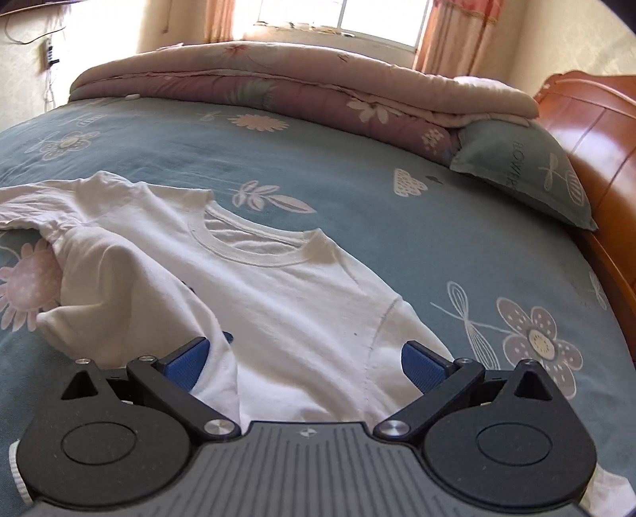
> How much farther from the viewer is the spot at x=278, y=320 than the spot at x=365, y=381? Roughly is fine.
0.04 m
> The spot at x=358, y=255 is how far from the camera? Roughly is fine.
0.33 m
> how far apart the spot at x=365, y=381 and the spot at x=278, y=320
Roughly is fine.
0.08 m
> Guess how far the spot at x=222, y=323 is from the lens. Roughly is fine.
0.23 m
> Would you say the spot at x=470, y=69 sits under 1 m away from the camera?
No
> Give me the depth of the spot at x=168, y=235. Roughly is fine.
0.29 m
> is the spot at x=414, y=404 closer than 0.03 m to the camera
No
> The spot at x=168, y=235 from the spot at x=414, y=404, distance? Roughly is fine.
0.30 m
